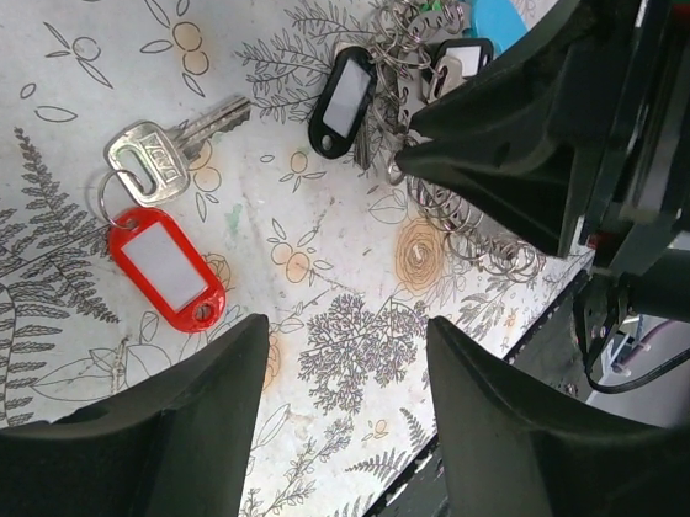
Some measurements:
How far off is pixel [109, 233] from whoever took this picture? about 146 millimetres
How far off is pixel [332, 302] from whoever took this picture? about 210 millimetres
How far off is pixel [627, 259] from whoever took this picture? about 145 millimetres
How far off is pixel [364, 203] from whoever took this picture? about 215 millimetres
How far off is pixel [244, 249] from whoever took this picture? about 179 millimetres
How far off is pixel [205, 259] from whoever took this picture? about 169 millimetres
